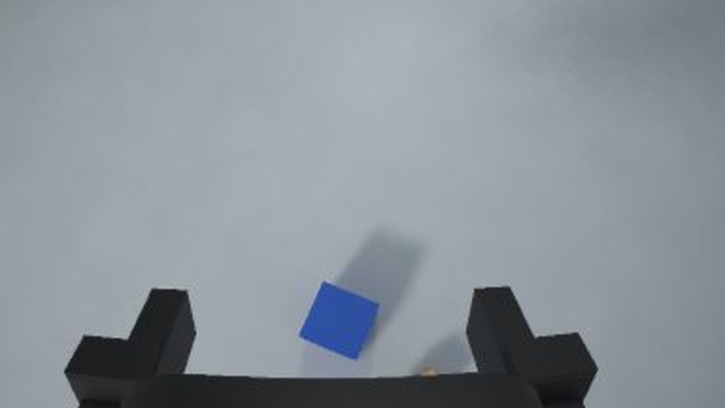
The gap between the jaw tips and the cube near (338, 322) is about 157 mm.
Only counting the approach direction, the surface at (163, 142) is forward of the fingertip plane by 258 mm.
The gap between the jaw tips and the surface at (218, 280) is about 222 mm.
